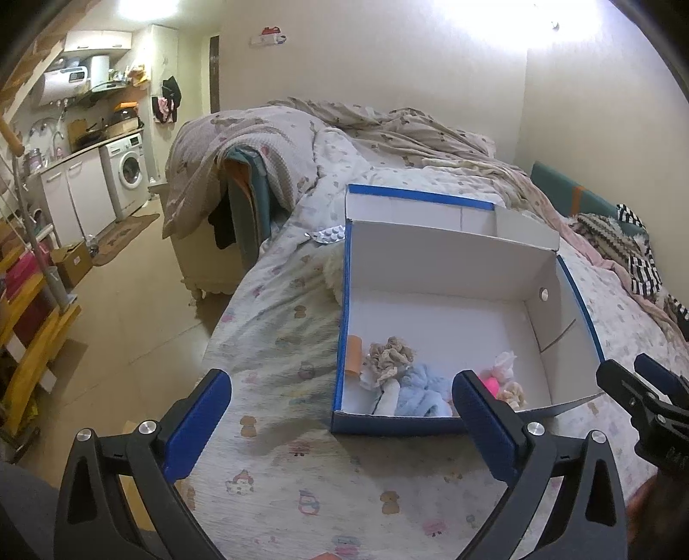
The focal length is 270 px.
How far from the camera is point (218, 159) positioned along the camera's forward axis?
1.562 feet

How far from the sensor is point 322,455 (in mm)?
249

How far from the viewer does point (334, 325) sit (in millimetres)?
396

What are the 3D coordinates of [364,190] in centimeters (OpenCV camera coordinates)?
(4.9, -21.5, 52.6)

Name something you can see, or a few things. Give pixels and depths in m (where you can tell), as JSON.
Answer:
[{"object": "washing machine", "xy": [129, 172], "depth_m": 1.888}, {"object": "blister pack", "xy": [327, 235], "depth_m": 0.605}, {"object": "pink heart-shaped toy", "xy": [491, 381]}, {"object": "blue-edged white cardboard box", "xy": [448, 267], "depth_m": 0.363}, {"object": "beige scrunchie", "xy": [390, 353], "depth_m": 0.298}]

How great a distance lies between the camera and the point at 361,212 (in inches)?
20.79

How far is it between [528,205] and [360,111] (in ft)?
3.460

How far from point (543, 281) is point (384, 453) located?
36.3cm

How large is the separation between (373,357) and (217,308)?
0.952m

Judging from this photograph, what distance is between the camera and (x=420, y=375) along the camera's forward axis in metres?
0.289

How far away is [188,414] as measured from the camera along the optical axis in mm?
70

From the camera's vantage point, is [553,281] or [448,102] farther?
[448,102]

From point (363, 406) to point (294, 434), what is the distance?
0.087 metres

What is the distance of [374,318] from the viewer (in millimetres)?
376

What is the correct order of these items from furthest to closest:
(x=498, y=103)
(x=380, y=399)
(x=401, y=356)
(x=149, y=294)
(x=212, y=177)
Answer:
1. (x=498, y=103)
2. (x=149, y=294)
3. (x=212, y=177)
4. (x=401, y=356)
5. (x=380, y=399)

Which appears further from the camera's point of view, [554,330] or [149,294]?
[149,294]

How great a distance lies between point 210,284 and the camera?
1.001 meters

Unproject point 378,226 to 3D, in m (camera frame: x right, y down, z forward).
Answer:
(0.046, -0.083, 0.319)
